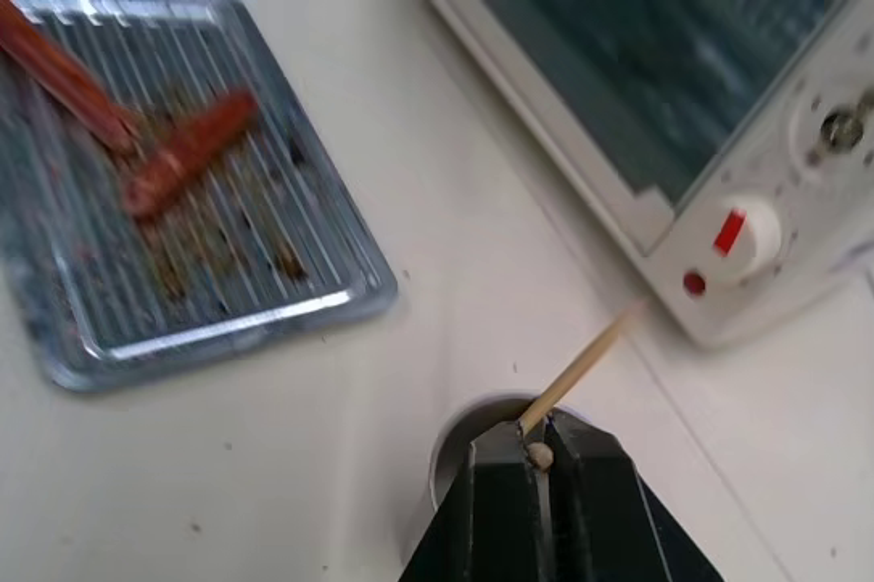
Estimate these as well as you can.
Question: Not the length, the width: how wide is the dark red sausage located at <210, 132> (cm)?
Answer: around 2.1 cm

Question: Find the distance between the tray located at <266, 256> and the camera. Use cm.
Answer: around 29.9 cm

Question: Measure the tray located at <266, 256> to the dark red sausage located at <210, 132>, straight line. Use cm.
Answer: around 6.9 cm

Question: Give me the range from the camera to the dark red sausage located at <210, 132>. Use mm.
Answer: around 306 mm

